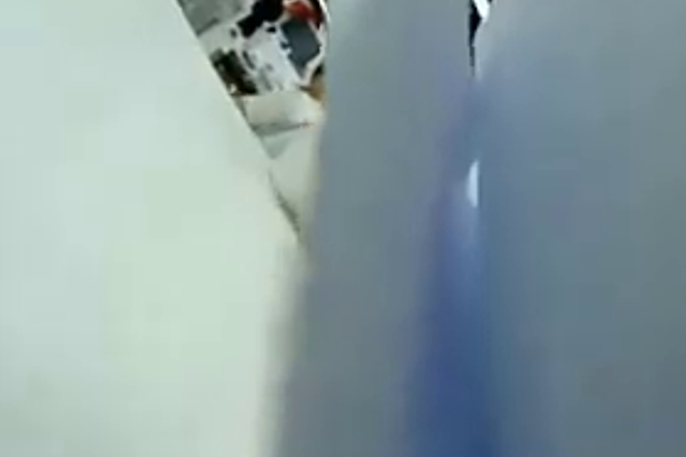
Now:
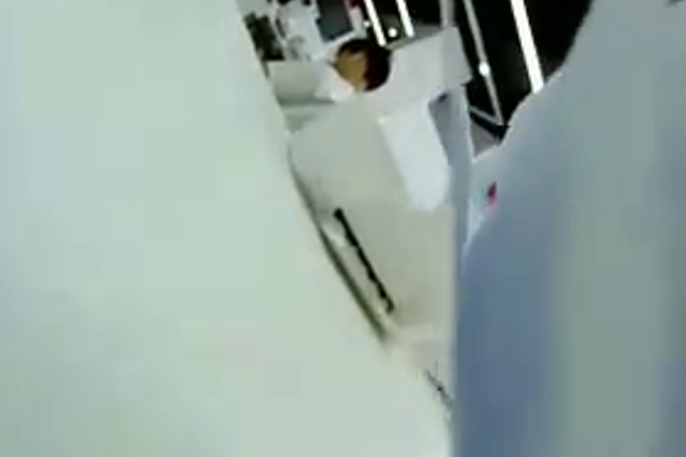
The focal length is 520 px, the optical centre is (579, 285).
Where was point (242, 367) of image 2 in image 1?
[244, 396]
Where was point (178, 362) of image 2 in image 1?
[180, 399]
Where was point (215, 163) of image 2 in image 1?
[195, 204]
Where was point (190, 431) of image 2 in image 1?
out of view
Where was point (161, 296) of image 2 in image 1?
[156, 339]
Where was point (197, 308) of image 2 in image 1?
[194, 345]
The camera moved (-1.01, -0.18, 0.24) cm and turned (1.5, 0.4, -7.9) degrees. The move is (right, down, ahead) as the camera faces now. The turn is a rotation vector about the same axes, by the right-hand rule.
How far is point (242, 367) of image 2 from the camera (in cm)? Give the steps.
Same point in image 1: (244, 396)
Lens distortion: too large to triangulate
Depth by eye ≈ 18.3 cm
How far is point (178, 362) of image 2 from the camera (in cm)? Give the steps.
Same point in image 1: (180, 399)
Lens distortion: too large to triangulate
Depth by eye ≈ 12.8 cm
